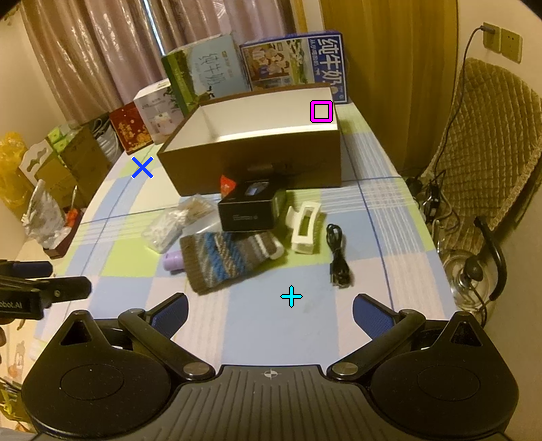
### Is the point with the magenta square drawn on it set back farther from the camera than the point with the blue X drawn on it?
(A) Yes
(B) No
B

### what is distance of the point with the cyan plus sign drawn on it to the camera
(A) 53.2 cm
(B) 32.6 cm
B

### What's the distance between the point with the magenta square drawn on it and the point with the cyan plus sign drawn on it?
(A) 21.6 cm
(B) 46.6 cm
B

